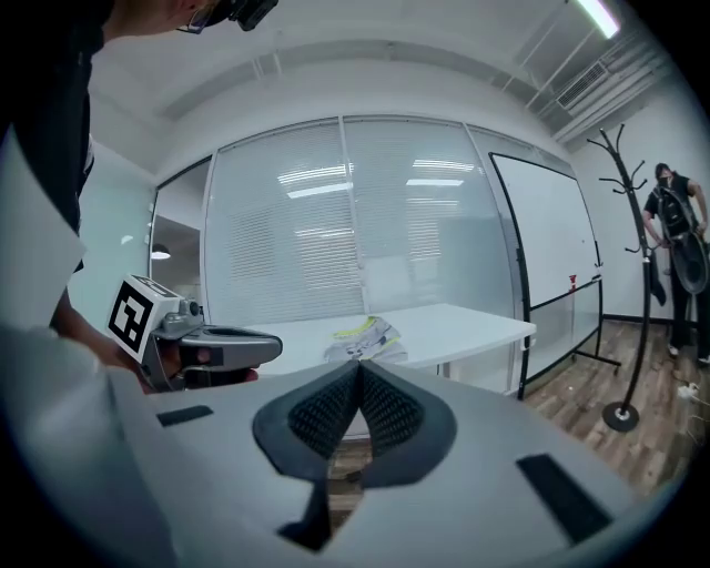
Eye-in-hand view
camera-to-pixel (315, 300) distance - 37.0 inches.
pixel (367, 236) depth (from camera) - 37.4 inches.
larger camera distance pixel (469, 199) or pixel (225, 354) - Pixel (469, 199).
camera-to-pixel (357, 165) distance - 38.1 inches.
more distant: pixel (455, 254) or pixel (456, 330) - Pixel (455, 254).
